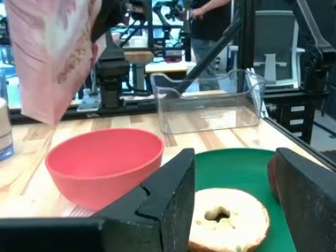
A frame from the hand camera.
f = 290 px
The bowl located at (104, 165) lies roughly thirty-seven centimetres from the fingertips.
